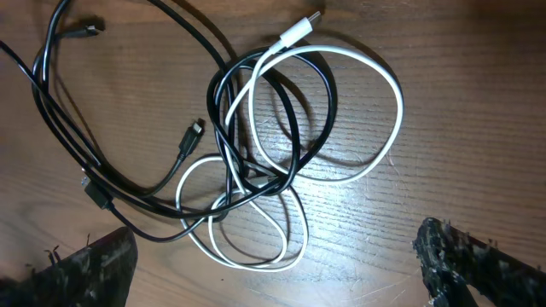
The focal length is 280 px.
I'd like the distance from the camera to pixel (266,217).
A. 38.1 centimetres
B. 120.5 centimetres
C. 67.8 centimetres
D. 21.4 centimetres
D
How much distance separates the camera from pixel (315,198)?
A. 19.6 centimetres
B. 42.9 centimetres
A
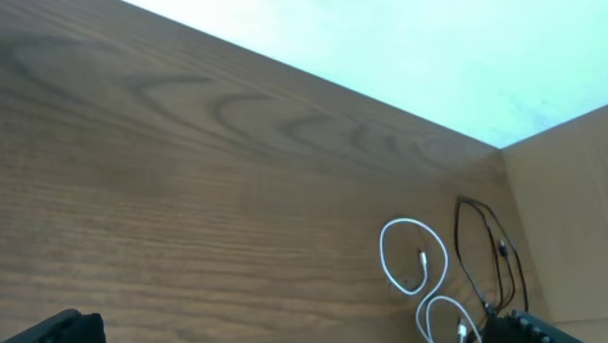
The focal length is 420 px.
I'd like the distance from the camera to pixel (332,280).
A. 27.9 centimetres
B. 50.4 centimetres
B
How much distance separates the camera from pixel (536,27)?
A. 100.8 centimetres
B. 60.6 centimetres
B
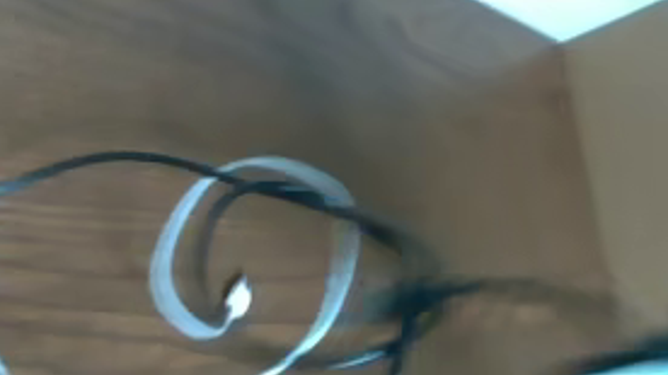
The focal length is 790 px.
I'd like the distance from the camera to pixel (151,15).
A. 84.9 centimetres
B. 49.6 centimetres
C. 248.4 centimetres
D. 145.2 centimetres
B
How much distance separates the camera from pixel (114,301)?
A. 182.7 centimetres
B. 41.7 centimetres
C. 382.6 centimetres
D. 87.3 centimetres
B
